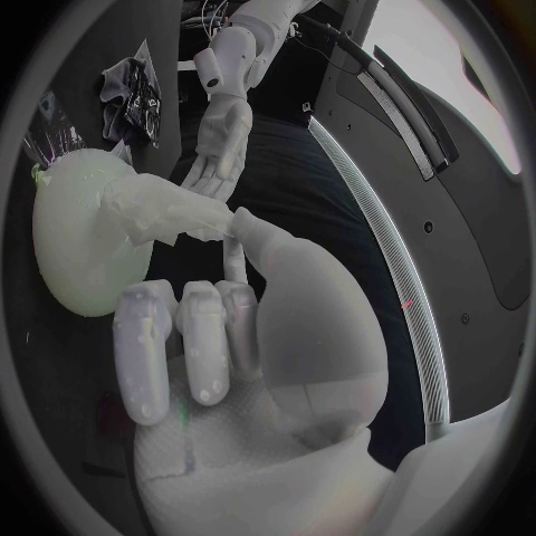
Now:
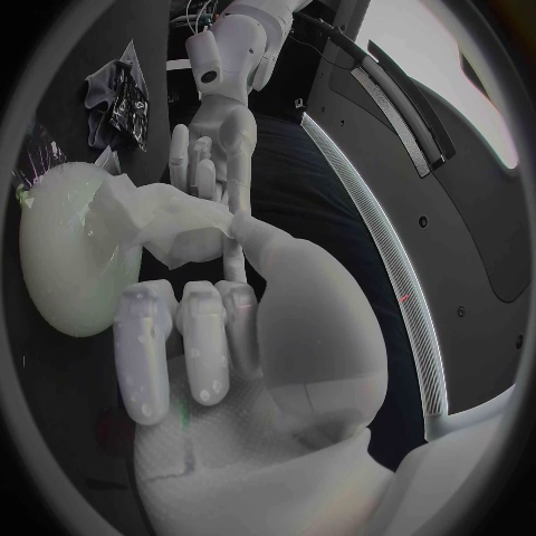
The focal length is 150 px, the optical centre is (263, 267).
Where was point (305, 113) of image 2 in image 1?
[312, 117]
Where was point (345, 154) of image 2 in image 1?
[351, 158]
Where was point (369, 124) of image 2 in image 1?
[375, 129]
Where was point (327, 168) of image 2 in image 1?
[333, 171]
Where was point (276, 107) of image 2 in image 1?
[283, 110]
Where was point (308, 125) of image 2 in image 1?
[315, 129]
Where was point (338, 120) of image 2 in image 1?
[345, 124]
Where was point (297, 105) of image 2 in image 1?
[305, 109]
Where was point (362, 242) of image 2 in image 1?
[367, 247]
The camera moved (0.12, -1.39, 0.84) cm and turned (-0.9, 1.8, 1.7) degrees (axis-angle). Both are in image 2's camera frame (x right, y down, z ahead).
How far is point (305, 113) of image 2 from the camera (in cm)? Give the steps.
In image 1: (312, 117)
Lens distortion: too large to triangulate
Depth by eye ≈ 204.5 cm
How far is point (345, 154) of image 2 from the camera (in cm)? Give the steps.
In image 1: (351, 158)
Lens distortion: too large to triangulate
Depth by eye ≈ 147.3 cm
